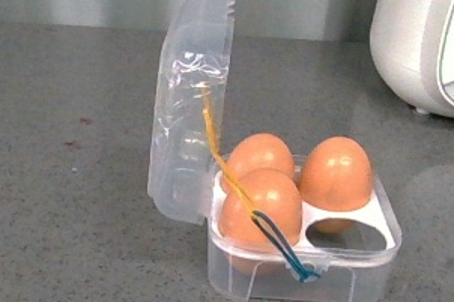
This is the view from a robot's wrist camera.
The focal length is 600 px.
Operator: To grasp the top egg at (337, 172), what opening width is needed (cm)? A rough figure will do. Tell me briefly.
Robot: The top egg at (337, 172): about 4 cm.
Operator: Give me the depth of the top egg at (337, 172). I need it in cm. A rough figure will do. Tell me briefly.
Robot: The top egg at (337, 172) sits about 33 cm away.
